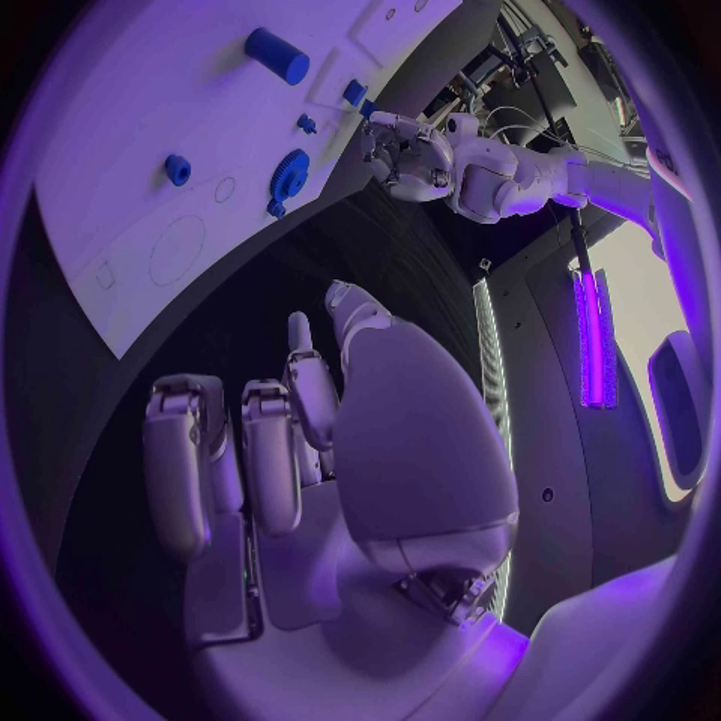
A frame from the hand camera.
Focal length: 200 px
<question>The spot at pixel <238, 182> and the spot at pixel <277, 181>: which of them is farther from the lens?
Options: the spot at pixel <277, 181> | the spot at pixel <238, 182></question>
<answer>the spot at pixel <277, 181></answer>
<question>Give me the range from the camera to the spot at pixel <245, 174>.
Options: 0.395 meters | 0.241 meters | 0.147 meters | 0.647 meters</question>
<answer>0.147 meters</answer>
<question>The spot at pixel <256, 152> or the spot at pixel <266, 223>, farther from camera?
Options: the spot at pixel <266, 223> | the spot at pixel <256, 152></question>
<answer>the spot at pixel <266, 223></answer>
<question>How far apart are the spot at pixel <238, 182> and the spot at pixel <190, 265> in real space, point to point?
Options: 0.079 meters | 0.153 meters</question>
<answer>0.079 meters</answer>
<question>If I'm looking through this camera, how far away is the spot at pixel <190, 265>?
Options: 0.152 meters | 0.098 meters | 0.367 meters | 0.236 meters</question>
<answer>0.152 meters</answer>
